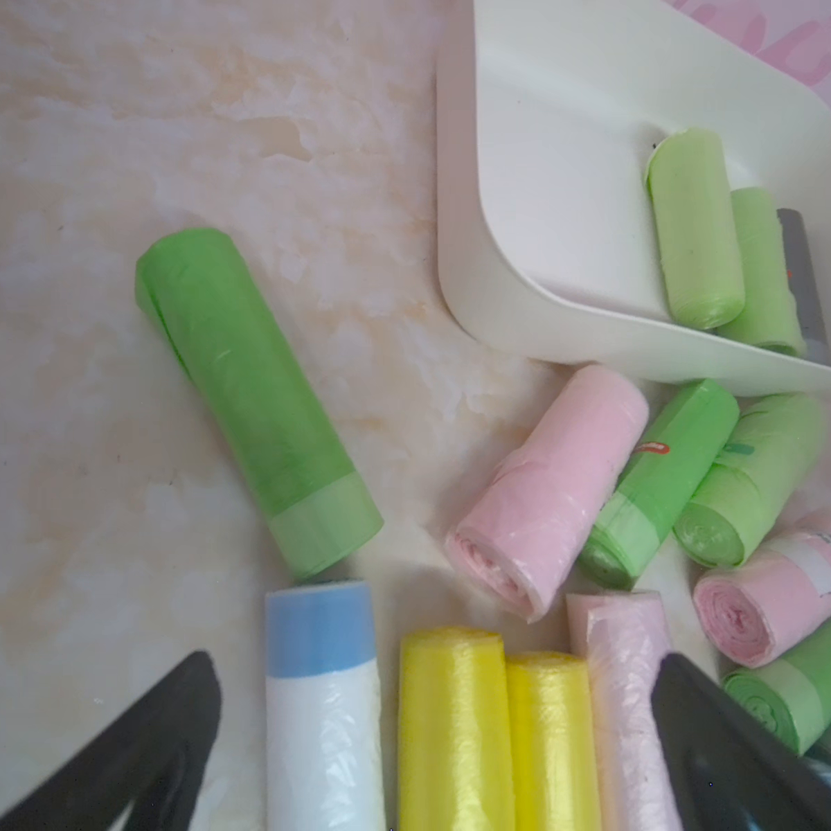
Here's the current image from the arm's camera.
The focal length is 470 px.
If the pink roll at (516, 541) were mistakenly moved to exactly where the light green roll at (687, 165) is, would it shift to the left or right?
right
In standard image pixel coordinates, would the check x(the light green roll at (687, 165)) < x(the pink roll at (516, 541)) pass?
no
